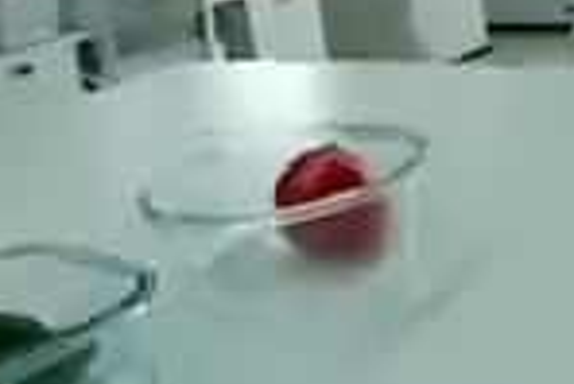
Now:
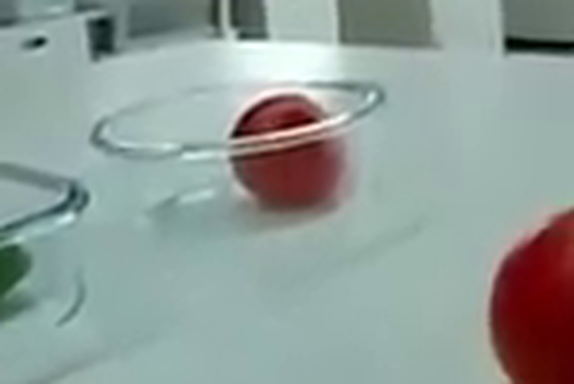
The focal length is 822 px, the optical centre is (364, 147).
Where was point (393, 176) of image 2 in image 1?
[441, 220]
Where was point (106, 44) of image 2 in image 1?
[93, 67]
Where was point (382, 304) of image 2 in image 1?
[456, 364]
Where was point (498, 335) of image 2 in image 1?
out of view
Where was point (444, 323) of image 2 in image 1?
out of view
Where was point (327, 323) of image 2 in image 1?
out of view
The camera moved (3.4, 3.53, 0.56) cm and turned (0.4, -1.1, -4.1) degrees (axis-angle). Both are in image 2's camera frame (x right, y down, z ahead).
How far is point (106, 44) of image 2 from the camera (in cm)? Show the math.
In image 1: (93, 67)
Lens distortion: too large to triangulate
Depth ≈ 275.7 cm
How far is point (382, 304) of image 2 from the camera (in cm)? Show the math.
In image 1: (456, 364)
Lens distortion: too large to triangulate
Depth ≈ 35.7 cm
